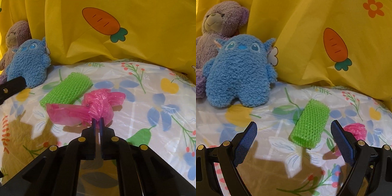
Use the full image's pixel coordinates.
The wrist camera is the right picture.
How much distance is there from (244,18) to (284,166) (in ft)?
1.45

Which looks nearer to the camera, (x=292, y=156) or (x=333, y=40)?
(x=292, y=156)

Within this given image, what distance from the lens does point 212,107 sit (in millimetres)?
189

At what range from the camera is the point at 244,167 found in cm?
12.7

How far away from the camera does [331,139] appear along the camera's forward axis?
8.23 inches

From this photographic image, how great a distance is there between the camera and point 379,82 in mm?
281

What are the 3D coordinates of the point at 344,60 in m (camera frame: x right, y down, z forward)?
(0.183, -0.133, 0.320)

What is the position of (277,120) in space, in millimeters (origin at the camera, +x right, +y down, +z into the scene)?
(-37, 49, 219)

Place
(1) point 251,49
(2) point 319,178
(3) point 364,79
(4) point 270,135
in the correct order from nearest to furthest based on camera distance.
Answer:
(2) point 319,178 → (4) point 270,135 → (1) point 251,49 → (3) point 364,79

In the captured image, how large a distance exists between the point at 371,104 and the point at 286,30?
0.40 m

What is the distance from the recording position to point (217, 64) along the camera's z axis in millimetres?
175

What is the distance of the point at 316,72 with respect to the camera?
29.9 cm

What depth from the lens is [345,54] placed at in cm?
30.4

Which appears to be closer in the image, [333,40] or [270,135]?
[270,135]

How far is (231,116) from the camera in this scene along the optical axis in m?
0.19

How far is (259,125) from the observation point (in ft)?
0.65

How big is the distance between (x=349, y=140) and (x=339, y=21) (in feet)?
1.06

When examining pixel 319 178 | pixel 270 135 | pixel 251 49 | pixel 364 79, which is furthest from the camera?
pixel 364 79

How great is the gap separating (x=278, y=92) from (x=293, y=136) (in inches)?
5.44

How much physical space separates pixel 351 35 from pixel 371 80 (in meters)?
0.18

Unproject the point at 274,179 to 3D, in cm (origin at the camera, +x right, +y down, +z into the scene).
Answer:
(-3.1, 13.3, 12.7)

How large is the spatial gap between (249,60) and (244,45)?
0.159ft
